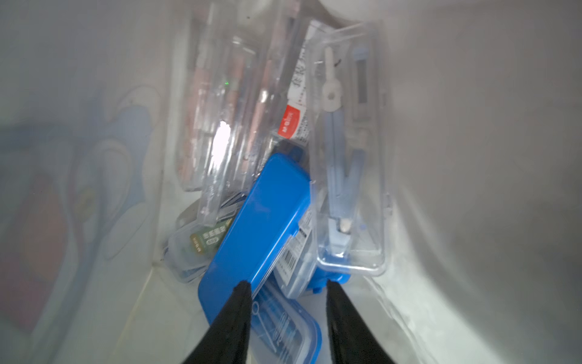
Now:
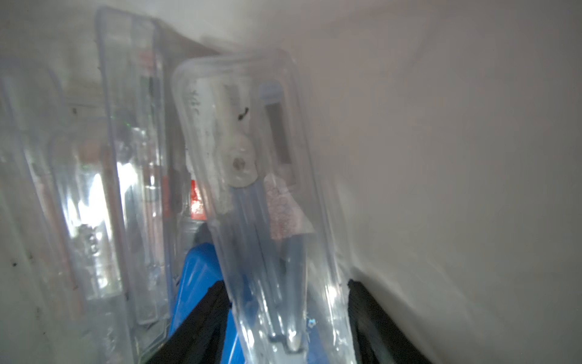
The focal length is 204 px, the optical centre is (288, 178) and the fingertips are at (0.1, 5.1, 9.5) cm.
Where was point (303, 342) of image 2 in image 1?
[352, 229]
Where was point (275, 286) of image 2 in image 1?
[339, 183]
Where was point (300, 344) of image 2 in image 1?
[349, 229]
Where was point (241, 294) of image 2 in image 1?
[320, 180]
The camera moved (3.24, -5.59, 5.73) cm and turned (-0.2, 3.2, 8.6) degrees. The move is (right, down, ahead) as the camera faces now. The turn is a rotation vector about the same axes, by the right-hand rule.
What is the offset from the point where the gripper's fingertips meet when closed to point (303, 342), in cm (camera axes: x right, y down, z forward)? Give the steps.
In image 1: (352, 229)
Lens distortion: small
With the camera's turn undone = (352, 229) rotated by (0.2, -3.2, -8.6) degrees = (346, 218)
Parallax in y = 218 - 342 = -124 px
Pixels from centre = 218 - 178 = 40 px
Depth = (focal length * move down - pixels from centre * move ahead) / parallax = (204 * (-5.59) - 40 * 5.73) / (-124) = (-1140.36 - 229.2) / (-124) = -1369.56 / (-124) = 11.0 cm
Right of the camera ≈ 0.8 cm
Down from the camera ≈ 8.3 cm
From the fingertips = (right, down, depth) - fingertips = (0.8, 8.3, 11.0) - (0.1, 5.1, 9.5) = (0.7, 3.2, 1.5) cm
Would closing now pinch that exact spot? no
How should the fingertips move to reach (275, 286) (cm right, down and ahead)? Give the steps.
In image 1: (339, 183)
Lens distortion: small
With the camera's turn undone = (339, 183) rotated by (0.2, -3.2, -8.6) degrees = (327, 175)
Parallax in y = 175 - 286 = -111 px
Pixels from centre = 175 - 178 = -3 px
Depth = (focal length * move down - pixels from centre * move ahead) / parallax = (204 * (-5.59) - (-3) * 5.73) / (-111) = (-1140.36 - (-17.19)) / (-111) = -1123.17 / (-111) = 10.1 cm
Right of the camera ≈ -0.6 cm
Down from the camera ≈ 5.0 cm
From the fingertips = (right, down, depth) - fingertips = (-0.6, 5.0, 10.1) - (0.1, 5.1, 9.5) = (-0.7, -0.1, 0.6) cm
Would closing now pinch that exact spot? maybe
